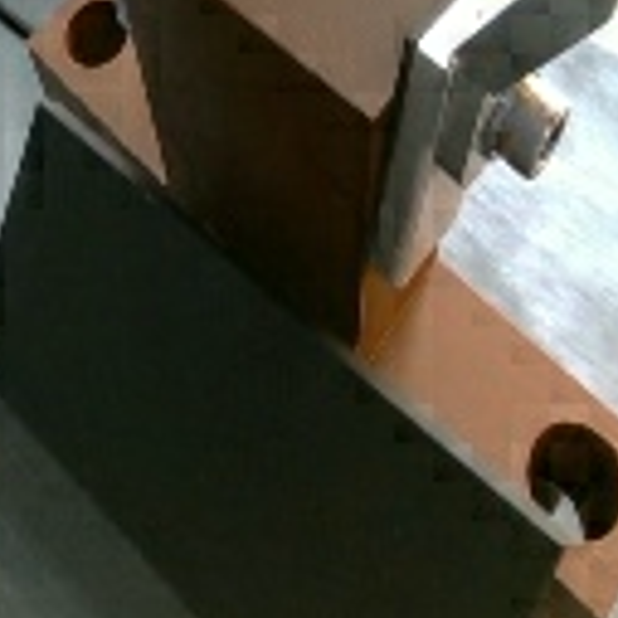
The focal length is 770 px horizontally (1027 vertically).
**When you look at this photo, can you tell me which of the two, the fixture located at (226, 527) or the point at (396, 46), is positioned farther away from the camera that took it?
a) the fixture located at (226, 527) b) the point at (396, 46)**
a

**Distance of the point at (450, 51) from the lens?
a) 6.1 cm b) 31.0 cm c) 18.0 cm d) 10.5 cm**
d

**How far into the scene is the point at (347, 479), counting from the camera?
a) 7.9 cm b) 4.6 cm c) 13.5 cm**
c

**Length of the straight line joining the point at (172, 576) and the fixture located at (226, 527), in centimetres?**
1.5 cm

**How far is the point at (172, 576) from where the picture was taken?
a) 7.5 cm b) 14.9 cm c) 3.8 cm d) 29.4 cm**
b

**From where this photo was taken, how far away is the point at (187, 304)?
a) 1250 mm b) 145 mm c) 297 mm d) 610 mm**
b

